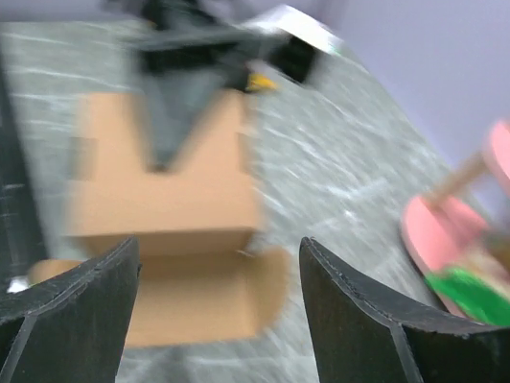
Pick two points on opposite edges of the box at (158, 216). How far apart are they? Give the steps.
Actual size ≈ 11.0 cm
Opposite edges: (69, 224), (259, 209)
Size in pixels = √((259 - 69)² + (224 - 209)²) = 191 px
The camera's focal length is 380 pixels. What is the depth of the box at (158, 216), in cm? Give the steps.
Depth = focal length × actual size / size in pixels = 380 × 11.0 / 191 = 21.9 cm
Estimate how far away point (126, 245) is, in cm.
13.4
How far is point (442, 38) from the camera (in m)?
0.695
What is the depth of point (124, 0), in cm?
30.0
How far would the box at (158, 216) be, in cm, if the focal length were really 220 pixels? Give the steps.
Depth = focal length × actual size / size in pixels = 220 × 11.0 / 191 = 12.7 cm
